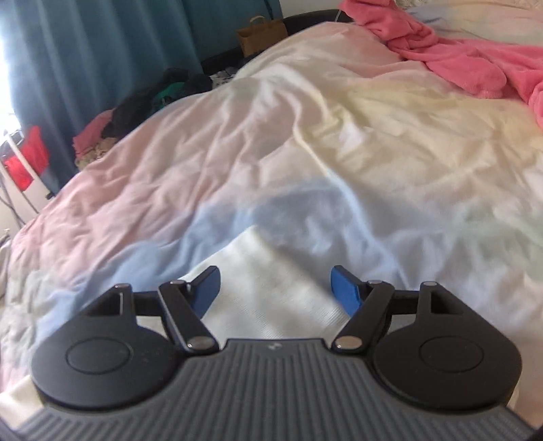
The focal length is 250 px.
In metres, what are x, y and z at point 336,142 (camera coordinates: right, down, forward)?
(0.068, -0.080, 0.275)

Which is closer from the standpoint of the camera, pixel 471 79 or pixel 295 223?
pixel 295 223

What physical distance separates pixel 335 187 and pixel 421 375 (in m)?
0.202

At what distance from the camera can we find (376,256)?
0.566ft

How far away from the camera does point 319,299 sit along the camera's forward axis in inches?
6.10

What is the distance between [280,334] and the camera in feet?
0.472

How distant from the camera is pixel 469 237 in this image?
15.6 cm

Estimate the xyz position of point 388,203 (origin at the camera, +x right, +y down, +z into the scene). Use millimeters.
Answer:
(97, -9, 206)

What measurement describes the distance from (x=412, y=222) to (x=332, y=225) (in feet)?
0.222

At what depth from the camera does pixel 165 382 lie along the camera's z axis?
4.1 cm

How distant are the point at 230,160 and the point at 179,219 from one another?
0.323ft

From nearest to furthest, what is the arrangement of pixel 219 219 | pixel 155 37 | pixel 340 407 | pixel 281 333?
pixel 340 407 < pixel 281 333 < pixel 219 219 < pixel 155 37

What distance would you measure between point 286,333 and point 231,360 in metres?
0.103

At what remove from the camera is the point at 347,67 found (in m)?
0.396

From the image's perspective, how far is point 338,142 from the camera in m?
0.275

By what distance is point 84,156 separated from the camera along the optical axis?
0.944 metres

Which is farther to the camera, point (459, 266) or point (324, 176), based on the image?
point (324, 176)

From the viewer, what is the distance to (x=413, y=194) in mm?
204

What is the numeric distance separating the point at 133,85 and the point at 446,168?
1.490 metres

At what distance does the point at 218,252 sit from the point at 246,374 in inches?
6.47

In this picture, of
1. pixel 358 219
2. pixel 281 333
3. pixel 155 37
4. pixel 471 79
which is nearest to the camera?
pixel 281 333

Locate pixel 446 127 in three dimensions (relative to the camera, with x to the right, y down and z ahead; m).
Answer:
(0.207, -0.105, 0.244)
